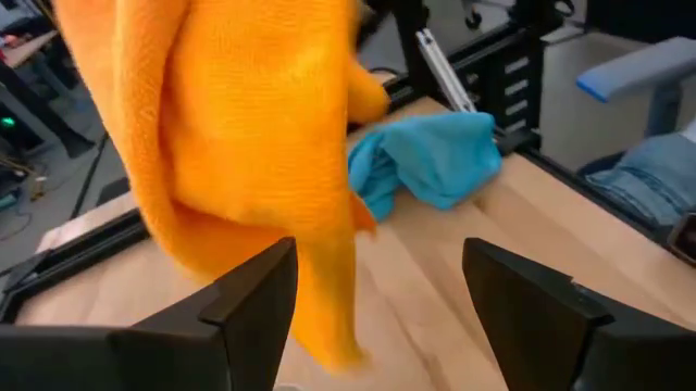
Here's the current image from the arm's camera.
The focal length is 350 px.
**Give the distance from the end effector fingertips to the blue towel at (431, 152). Answer in mm. Format: JSON**
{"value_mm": 317}

**Lining up with the orange cloth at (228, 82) — what's the left/right and up/down move for the gripper? Answer in mm. Format: JSON Use signs: + is left and down.**
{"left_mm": 52, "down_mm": -52}

**Ignoring left-right and up-down, how far ahead of the fingers along the gripper's axis is the orange cloth? Answer in mm. Format: JSON**
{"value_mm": 30}

